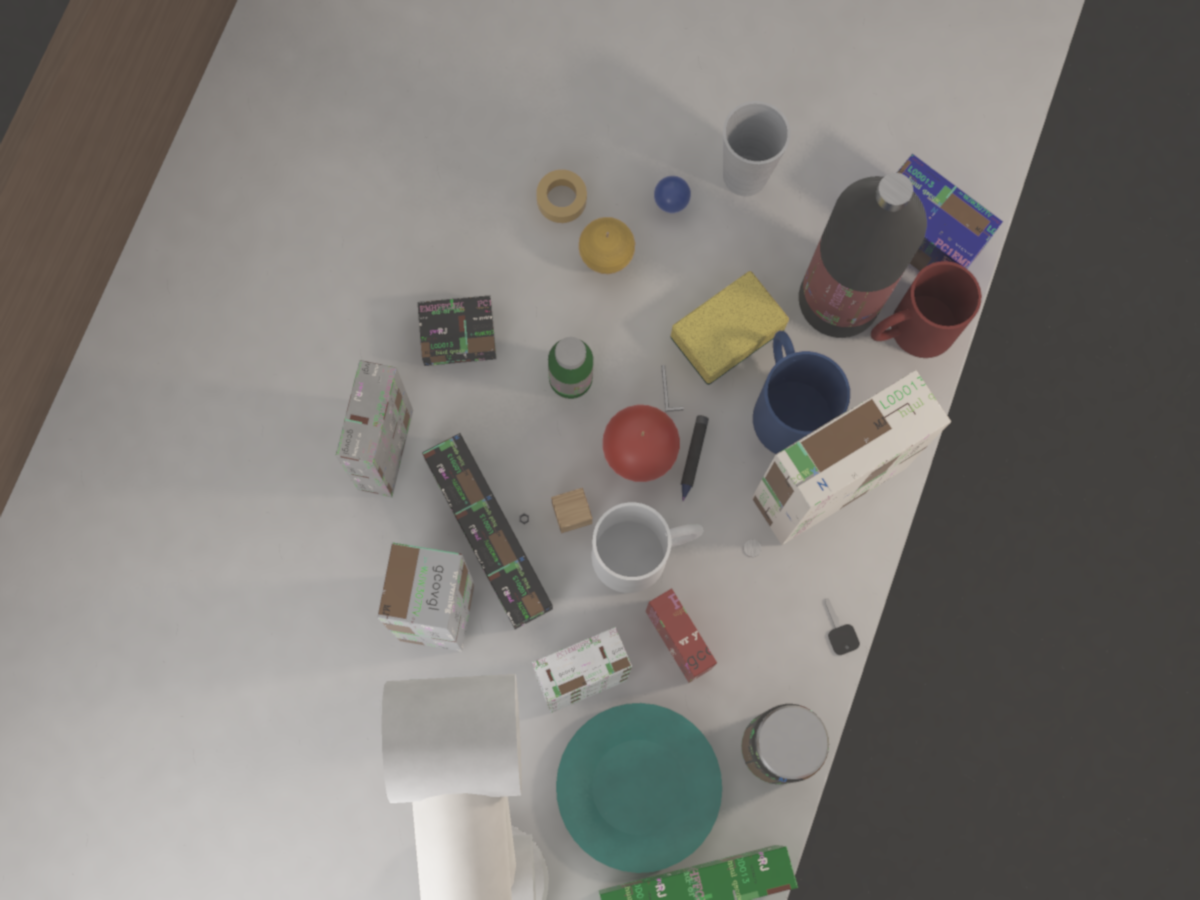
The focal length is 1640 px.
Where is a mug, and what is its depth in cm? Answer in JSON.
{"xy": [635, 546], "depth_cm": 167.5}
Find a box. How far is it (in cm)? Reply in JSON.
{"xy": [582, 669], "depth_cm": 148.9}
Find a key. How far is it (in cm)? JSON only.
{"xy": [841, 634], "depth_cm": 165.9}
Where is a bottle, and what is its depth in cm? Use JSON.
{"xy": [862, 254], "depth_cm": 149.9}
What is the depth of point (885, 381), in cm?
172.2
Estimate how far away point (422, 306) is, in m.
1.700
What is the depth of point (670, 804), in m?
1.619
